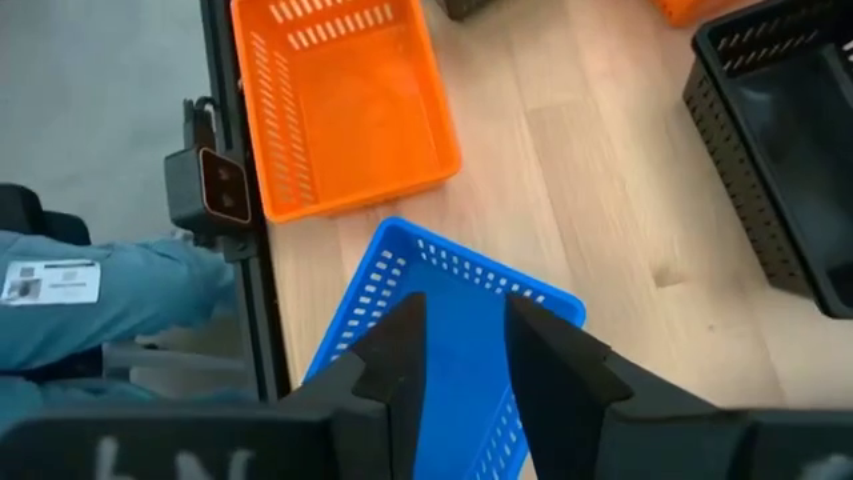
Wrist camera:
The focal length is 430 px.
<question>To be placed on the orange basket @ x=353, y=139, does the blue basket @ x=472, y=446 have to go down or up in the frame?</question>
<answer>up</answer>
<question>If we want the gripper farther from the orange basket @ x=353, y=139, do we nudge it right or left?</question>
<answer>right</answer>
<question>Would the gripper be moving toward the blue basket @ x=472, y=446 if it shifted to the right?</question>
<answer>yes</answer>
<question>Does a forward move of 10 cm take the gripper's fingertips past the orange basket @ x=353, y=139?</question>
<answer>no</answer>
